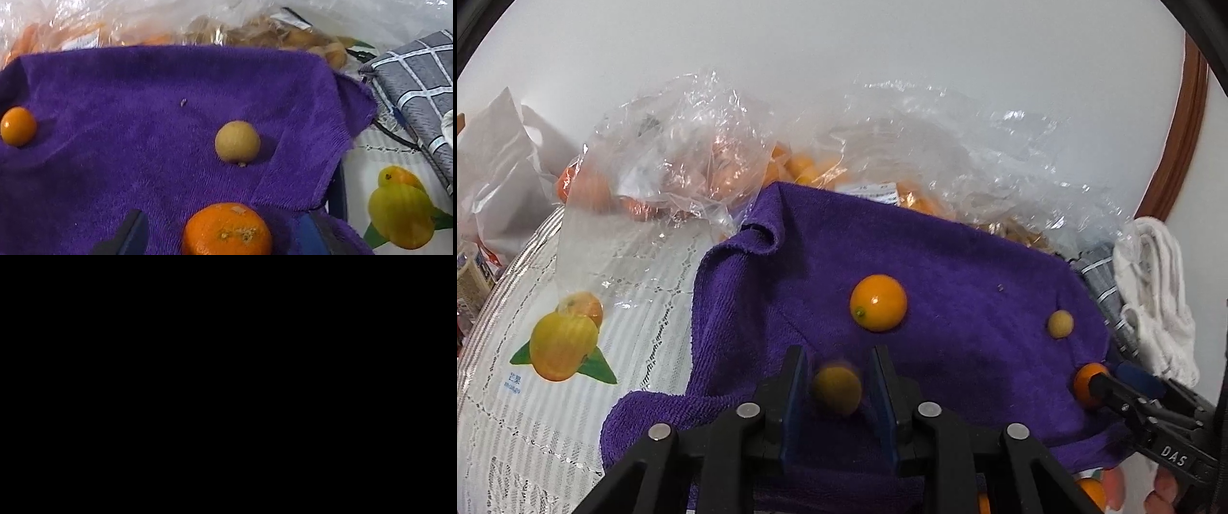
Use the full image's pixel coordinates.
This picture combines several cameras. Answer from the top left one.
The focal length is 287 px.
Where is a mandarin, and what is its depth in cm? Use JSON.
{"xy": [226, 245], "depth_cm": 11.5}
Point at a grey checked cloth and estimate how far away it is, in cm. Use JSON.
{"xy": [422, 110], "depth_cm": 16.6}
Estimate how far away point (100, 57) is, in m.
0.24
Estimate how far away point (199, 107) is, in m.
0.22
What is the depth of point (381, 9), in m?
0.20
